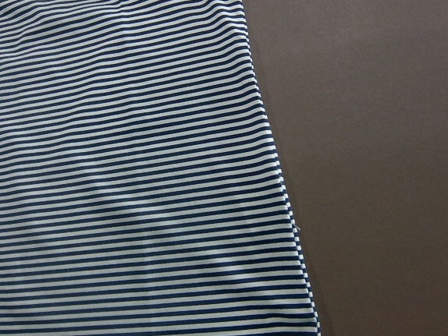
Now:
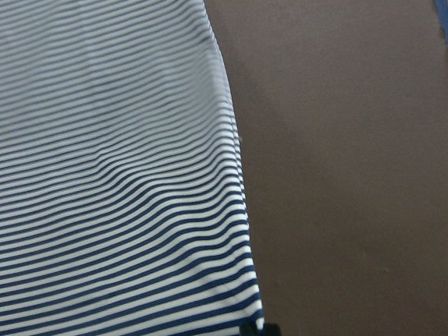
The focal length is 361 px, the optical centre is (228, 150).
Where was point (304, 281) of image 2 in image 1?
out of view
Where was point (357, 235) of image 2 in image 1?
out of view
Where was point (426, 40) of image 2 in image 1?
out of view
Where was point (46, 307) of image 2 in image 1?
out of view
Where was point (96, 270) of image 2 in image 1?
out of view
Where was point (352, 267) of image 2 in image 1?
out of view
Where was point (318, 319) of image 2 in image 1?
out of view
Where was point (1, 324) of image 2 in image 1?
out of view
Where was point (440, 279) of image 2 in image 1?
out of view
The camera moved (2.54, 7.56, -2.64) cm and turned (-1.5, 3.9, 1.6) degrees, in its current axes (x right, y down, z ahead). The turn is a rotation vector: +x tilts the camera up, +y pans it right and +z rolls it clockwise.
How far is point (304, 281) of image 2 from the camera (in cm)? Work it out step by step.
Match in image 1: out of view, so can't triangulate
Depth by eye ≈ 26.8 cm
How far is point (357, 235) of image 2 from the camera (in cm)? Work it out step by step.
Match in image 1: out of view, so can't triangulate
Depth by eye ≈ 26.9 cm
